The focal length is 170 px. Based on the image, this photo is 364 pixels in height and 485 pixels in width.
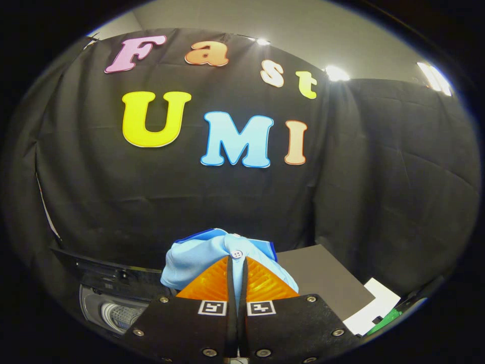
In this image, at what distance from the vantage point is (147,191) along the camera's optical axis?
0.694m

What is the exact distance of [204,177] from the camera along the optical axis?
0.795 meters

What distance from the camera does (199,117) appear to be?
70.9 centimetres

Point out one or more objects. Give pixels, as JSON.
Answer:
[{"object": "washing machine", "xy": [117, 303]}, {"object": "light blue garment", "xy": [208, 255]}]

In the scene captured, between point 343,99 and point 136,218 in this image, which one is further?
point 343,99

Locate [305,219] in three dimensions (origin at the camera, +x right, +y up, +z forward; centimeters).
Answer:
(46.5, -31.2, 112.0)

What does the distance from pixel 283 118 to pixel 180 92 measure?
22.57 inches

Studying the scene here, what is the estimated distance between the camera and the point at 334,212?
0.921 m

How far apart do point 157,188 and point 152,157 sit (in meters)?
0.173

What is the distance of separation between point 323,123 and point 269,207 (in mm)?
746

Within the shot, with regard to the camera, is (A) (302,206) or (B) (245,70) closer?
(B) (245,70)

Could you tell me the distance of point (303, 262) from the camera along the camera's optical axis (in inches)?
14.71

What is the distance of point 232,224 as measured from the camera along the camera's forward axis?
2.978ft

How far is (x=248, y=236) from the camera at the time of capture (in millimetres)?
968

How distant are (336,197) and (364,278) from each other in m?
0.685

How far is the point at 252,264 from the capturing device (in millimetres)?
119

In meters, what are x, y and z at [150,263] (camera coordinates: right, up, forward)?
(-0.543, -0.538, 0.748)

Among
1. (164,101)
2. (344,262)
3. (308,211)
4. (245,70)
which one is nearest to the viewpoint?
(164,101)
